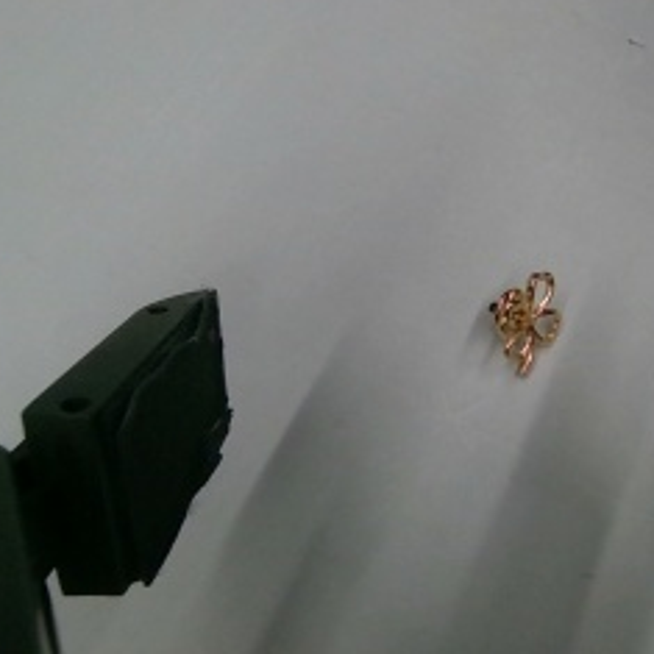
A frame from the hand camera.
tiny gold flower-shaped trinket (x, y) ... column 527, row 321
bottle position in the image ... not in frame
